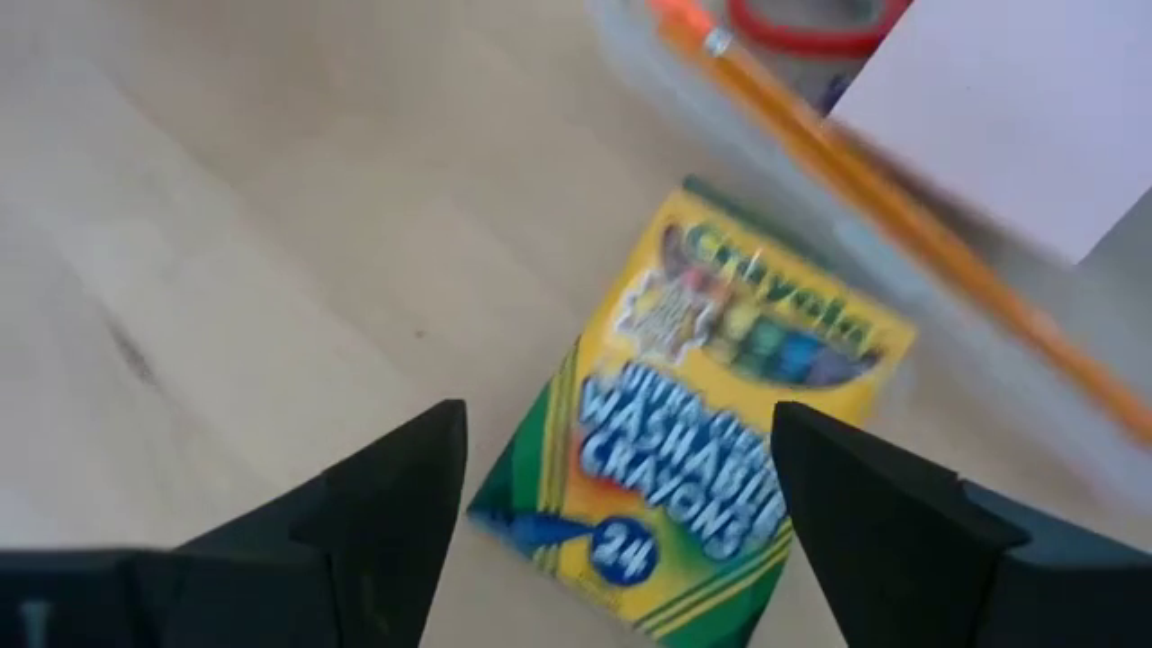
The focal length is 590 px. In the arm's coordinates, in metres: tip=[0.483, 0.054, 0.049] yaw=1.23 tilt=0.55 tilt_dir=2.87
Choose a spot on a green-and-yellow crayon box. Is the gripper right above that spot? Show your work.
Green-and-yellow crayon box: pixel (702, 450)
Where the gripper would land: (625, 429)
Offset right in the picture ≈ 0.019 m
Offset up in the picture ≈ -0.005 m
Picture right, in the arm's axes = (cos(yaw), sin(yaw)) = (cos(1.23), sin(1.23)) = (0.334, 0.942)
Picture up, in the arm's axes = (-sin(yaw), cos(yaw)) = (-0.942, 0.334)
Move = offset right · picture right + offset up · picture up = 0.019 · (0.334, 0.942) + (-0.005) · (-0.942, 0.334) = (0.011, 0.016) m
Target = tip + move = (0.483, 0.054) + (0.011, 0.016) = (0.494, 0.070) m
Distance to move = √(0.011² + 0.016²) = 0.019 m
Lined up (within 0.02 m)? 0.019 < 0.02, so yes
